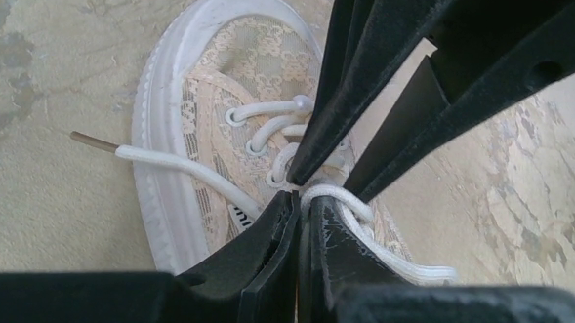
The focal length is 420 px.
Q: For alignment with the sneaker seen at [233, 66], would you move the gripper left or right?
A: Left
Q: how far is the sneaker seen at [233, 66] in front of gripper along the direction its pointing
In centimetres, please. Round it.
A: 7 cm
